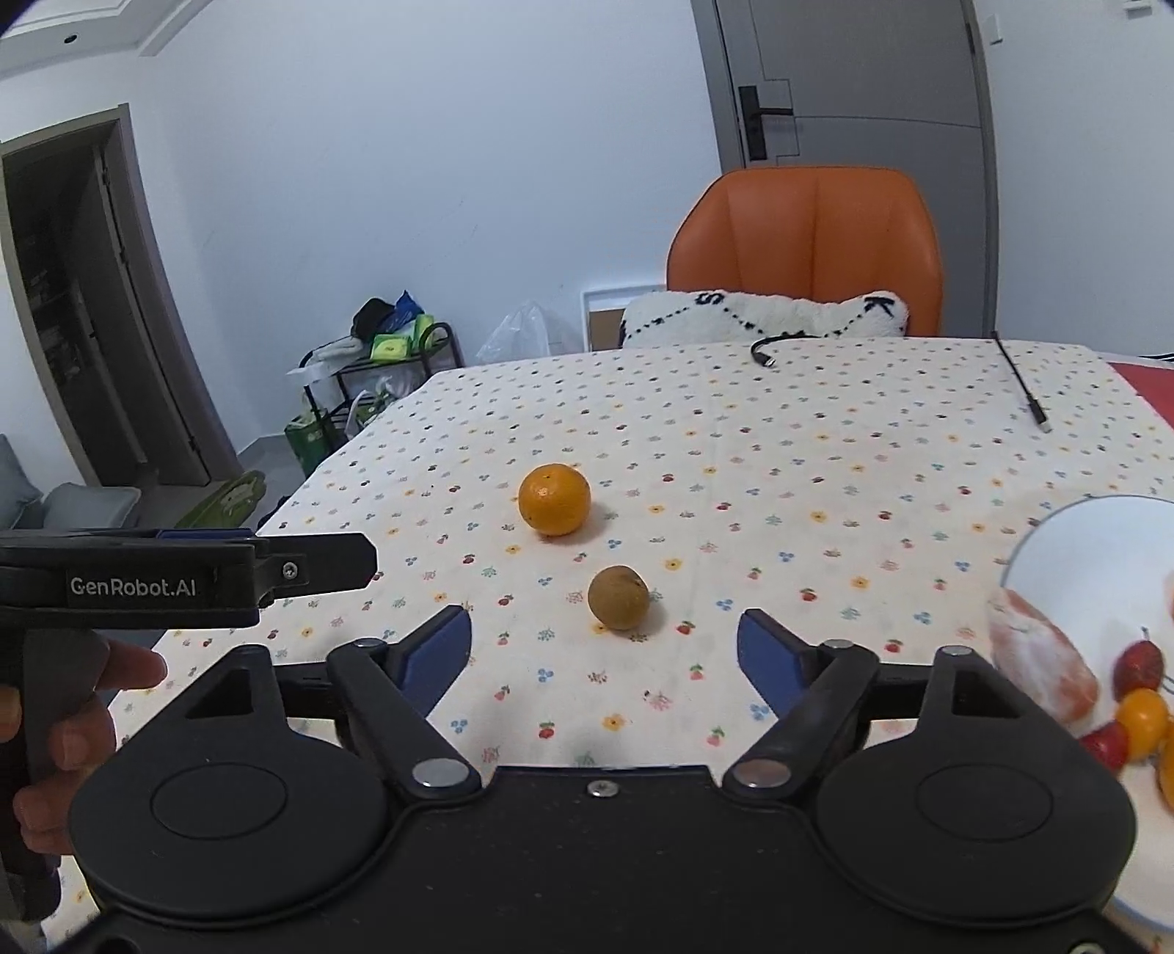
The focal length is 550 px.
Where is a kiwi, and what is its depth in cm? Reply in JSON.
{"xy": [618, 596], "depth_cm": 22.2}
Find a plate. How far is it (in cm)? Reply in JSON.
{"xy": [1057, 543], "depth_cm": 16.8}
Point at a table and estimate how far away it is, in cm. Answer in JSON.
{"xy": [807, 456], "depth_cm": 31.7}
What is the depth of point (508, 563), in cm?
28.2
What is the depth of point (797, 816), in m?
0.049
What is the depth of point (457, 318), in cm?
185.7
